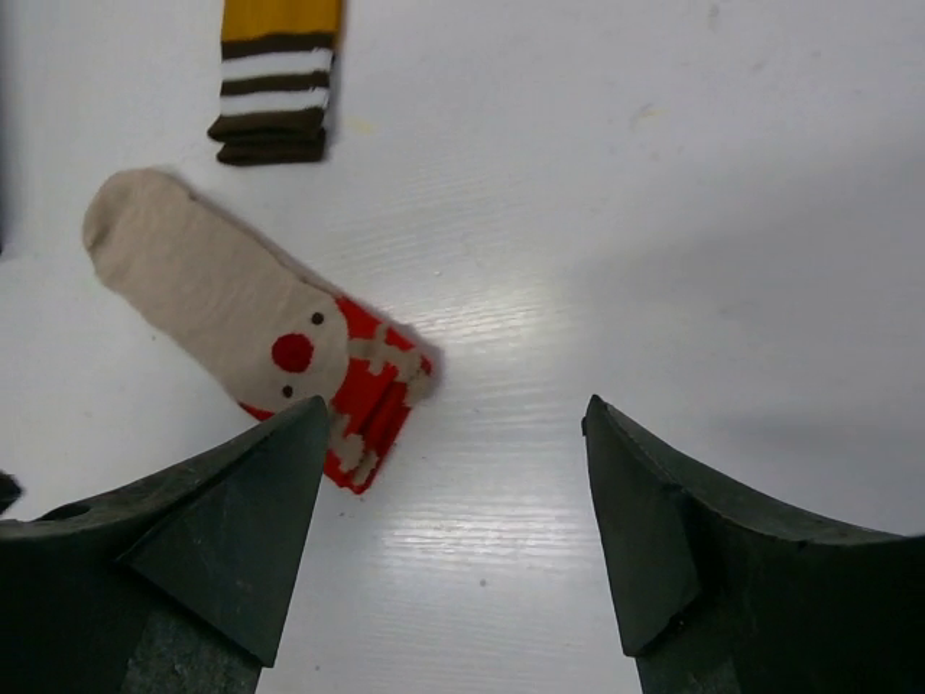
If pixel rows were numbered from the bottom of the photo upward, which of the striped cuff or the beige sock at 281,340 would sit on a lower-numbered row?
the beige sock

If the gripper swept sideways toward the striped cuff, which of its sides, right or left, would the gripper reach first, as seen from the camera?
right

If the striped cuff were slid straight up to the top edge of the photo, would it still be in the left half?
yes

